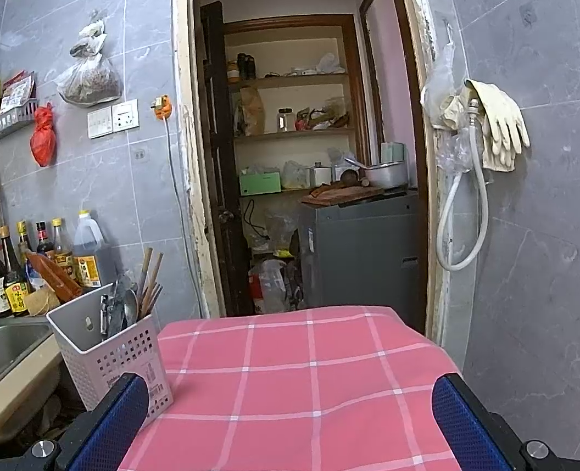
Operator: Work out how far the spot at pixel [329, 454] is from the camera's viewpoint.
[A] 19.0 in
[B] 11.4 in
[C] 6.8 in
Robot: [B]
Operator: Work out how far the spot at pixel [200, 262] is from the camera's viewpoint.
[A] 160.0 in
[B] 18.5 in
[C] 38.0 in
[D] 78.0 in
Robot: [C]
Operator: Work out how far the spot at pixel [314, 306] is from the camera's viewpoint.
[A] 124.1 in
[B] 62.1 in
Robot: [B]
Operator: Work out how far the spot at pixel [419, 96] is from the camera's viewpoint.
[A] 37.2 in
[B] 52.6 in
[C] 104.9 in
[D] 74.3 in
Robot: [A]
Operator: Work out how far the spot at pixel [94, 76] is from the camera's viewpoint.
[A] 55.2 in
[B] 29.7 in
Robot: [B]
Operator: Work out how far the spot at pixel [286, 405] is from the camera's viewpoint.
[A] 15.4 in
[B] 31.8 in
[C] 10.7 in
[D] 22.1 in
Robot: [A]
